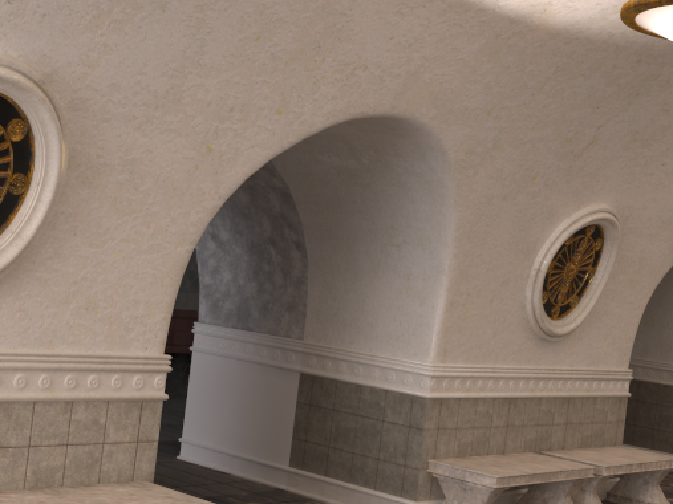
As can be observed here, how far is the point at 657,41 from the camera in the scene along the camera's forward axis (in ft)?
26.7

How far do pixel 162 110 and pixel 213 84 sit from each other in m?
0.32

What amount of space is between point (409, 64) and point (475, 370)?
308cm

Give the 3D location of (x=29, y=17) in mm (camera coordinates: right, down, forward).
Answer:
(-1397, -1067, 5294)

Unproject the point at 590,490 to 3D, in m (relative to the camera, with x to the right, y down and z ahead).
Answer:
(2.12, 1.99, 9.98)

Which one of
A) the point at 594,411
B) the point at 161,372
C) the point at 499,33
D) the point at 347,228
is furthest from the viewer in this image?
the point at 594,411

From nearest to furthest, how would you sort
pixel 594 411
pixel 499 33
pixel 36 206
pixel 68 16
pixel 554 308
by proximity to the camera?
pixel 68 16
pixel 36 206
pixel 499 33
pixel 554 308
pixel 594 411

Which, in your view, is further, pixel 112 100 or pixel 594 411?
pixel 594 411

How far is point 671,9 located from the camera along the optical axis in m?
5.55

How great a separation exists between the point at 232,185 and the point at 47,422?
5.63 ft

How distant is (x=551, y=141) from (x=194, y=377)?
3.85 m

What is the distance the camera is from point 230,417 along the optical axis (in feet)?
33.3

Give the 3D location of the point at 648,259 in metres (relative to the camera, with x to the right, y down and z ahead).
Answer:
(2.88, 0.07, 11.04)

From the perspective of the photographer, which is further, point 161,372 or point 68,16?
point 161,372

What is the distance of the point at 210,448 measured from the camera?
10228mm

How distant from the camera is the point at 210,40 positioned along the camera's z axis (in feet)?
19.8

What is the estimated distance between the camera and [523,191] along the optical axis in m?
8.96

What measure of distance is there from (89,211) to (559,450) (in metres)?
5.74

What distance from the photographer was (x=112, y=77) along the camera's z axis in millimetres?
5814

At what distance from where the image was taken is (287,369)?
32.0 feet

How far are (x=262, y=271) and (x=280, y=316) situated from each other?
431 mm

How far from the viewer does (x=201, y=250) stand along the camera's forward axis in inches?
412

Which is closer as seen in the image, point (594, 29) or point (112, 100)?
point (112, 100)
